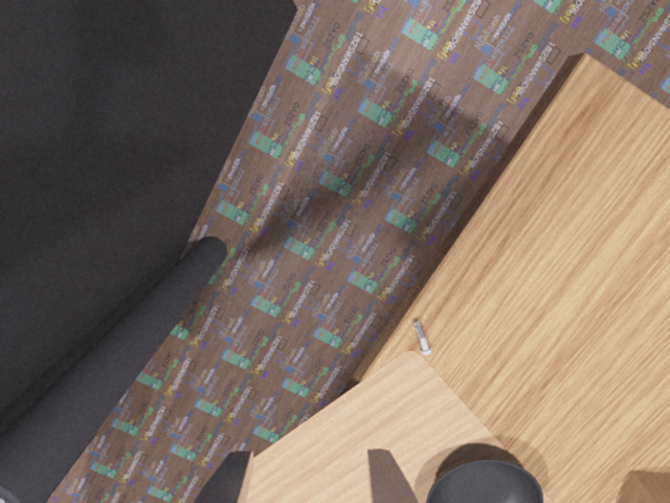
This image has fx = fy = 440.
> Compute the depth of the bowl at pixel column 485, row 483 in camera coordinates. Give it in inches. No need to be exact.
Looks like 18 inches.
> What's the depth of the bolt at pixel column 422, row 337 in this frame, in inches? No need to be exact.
The camera is 16 inches from the bolt at pixel column 422, row 337.
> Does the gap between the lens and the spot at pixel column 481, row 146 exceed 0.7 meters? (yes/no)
yes
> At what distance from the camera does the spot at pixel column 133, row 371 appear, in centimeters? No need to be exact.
It's roughly 70 centimeters from the lens.
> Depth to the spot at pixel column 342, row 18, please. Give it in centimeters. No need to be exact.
108 centimeters from the camera.
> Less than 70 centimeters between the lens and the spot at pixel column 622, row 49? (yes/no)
no
